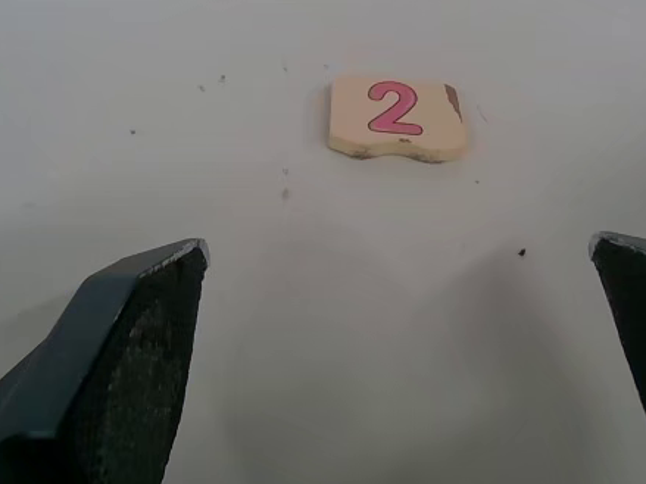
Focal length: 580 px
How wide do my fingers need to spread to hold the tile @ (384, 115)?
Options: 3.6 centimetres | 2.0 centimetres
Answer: 3.6 centimetres
